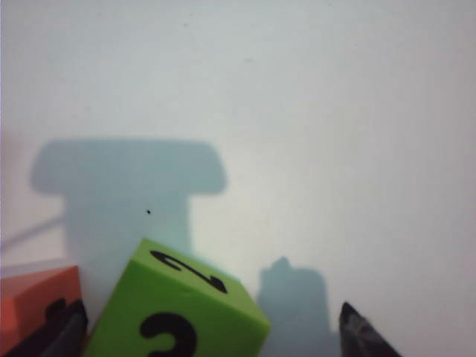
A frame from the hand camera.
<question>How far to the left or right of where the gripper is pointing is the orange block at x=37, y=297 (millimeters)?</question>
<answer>left by 59</answer>
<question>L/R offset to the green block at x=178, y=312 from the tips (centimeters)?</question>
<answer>left by 1.0</answer>
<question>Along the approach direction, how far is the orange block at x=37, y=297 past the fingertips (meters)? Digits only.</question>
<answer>0.013</answer>
